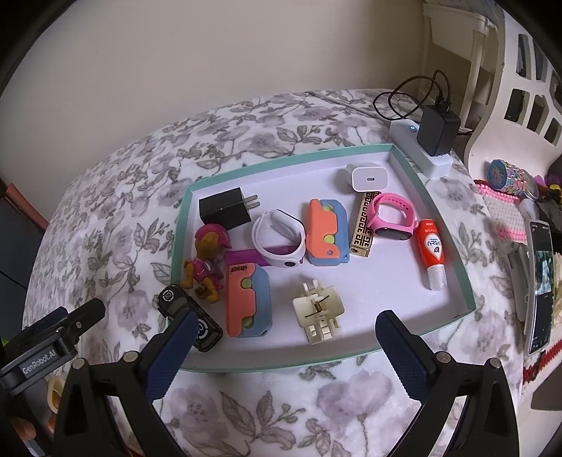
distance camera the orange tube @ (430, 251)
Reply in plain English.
The camera is separated from the orange tube @ (430, 251) by 18.1 cm.
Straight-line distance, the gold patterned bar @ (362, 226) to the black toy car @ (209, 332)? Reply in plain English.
The gold patterned bar @ (362, 226) and the black toy car @ (209, 332) sit about 18.0 cm from each other.
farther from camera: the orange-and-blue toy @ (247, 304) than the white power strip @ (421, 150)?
no
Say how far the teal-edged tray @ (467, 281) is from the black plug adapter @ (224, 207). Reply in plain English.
Straight-line distance, the teal-edged tray @ (467, 281) to the black plug adapter @ (224, 207): 26.2 cm.
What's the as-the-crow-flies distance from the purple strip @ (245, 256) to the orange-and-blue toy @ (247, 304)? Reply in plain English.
Measured in 3D, the distance from the purple strip @ (245, 256) to the orange-and-blue toy @ (247, 304) is 5.5 cm.
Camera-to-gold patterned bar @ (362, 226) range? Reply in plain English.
In camera coordinates, the gold patterned bar @ (362, 226) has a depth of 21.0 cm.
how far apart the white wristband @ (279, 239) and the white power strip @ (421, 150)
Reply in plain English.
The real-world distance between the white wristband @ (279, 239) and the white power strip @ (421, 150) is approximately 23.6 cm.
